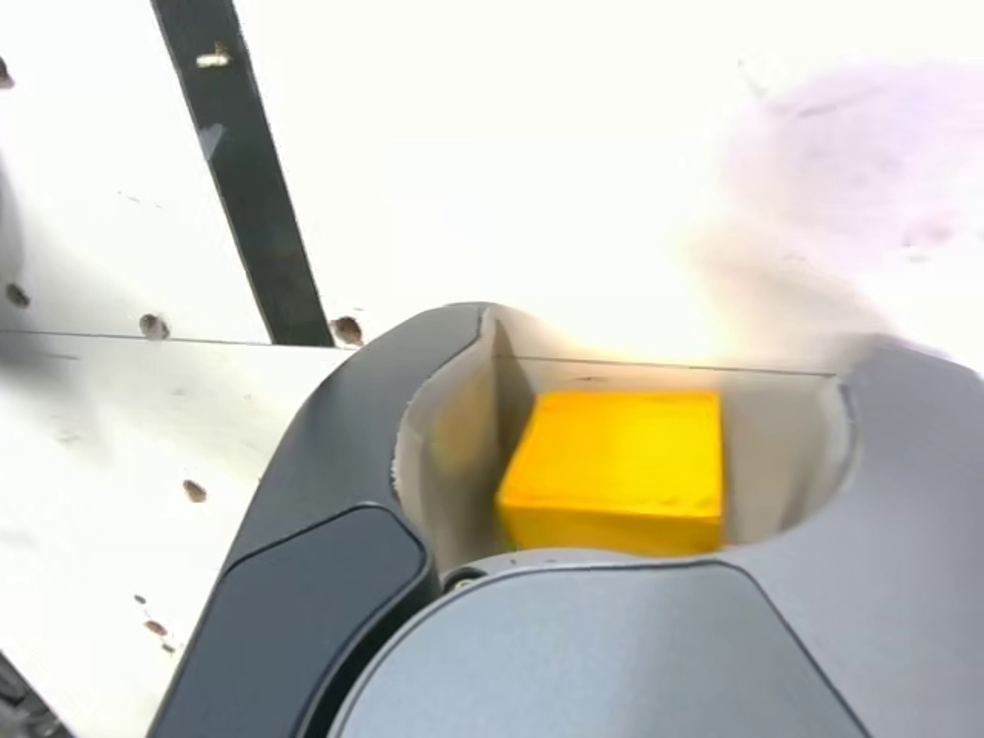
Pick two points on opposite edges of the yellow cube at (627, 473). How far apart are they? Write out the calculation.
Actual size ≈ 4.0 cm
Endpoints: (506, 473), (721, 473)
Apparent size = 721 − 506 = 215 px
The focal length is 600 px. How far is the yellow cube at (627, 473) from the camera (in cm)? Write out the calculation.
Depth = focal length × actual size / apparent size = 600 × 4.0 / 215 = 11.2 cm
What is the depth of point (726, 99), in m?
0.10
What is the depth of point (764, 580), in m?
0.06
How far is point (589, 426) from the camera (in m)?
0.13
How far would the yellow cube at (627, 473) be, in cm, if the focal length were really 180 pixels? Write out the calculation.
Depth = focal length × actual size / apparent size = 180 × 4.0 / 215 = 3.3 cm
